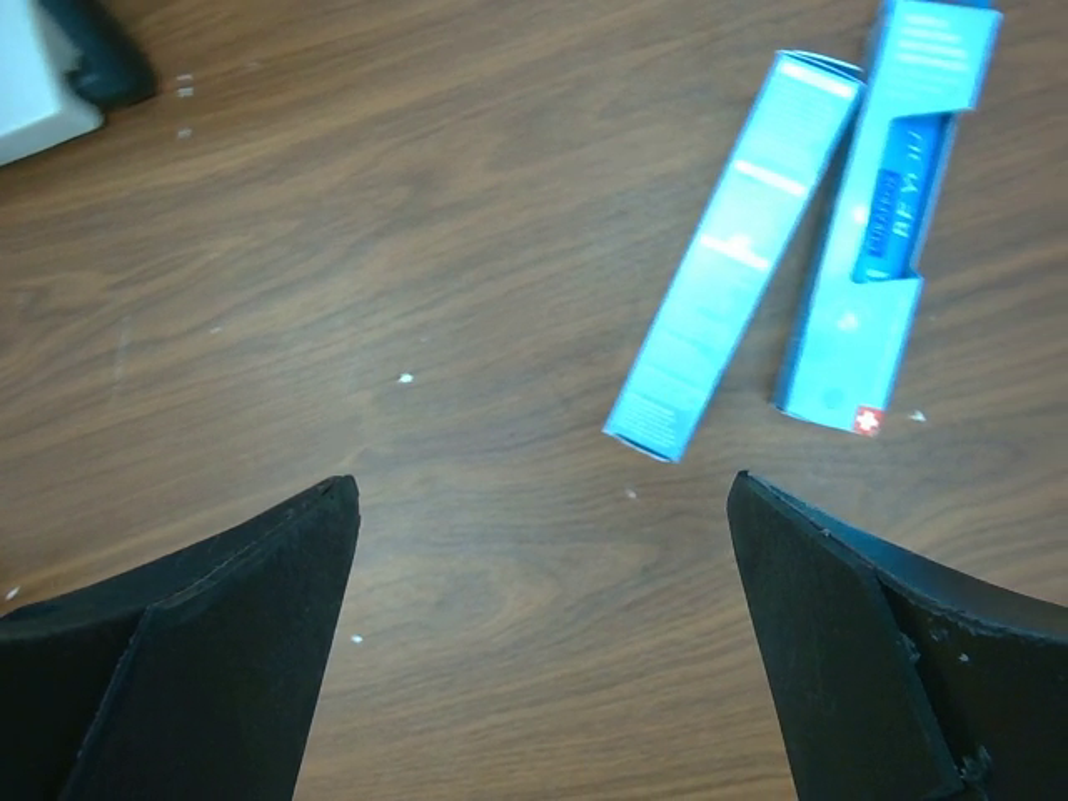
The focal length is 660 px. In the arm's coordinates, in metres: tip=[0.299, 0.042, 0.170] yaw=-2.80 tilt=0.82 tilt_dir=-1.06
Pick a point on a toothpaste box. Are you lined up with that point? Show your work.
Toothpaste box: at (806, 100)
Where the gripper would land, going straight down: (606, 423)
Gap right in the picture ≈ 0.077 m
Gap up in the picture ≈ 0.124 m
Picture right, in the arm's axes = (cos(yaw), sin(yaw)) = (cos(-2.80), sin(-2.80)) = (-0.942, -0.335)
Picture up, in the arm's axes = (-sin(yaw), cos(yaw)) = (0.335, -0.942)
Move = gap right * picture right + gap up * picture up = 0.077 * (-0.942, -0.335) + 0.124 * (0.335, -0.942) = (-0.031, -0.143) m
Goal = tip + move = (0.299, 0.042) + (-0.031, -0.143) = (0.268, -0.101) m
Length of the move = sqrt((-0.031)^2 + (-0.143)^2) = 0.146 m
Lined up (within 0.02 m)? 0.146 >= 0.02, so no
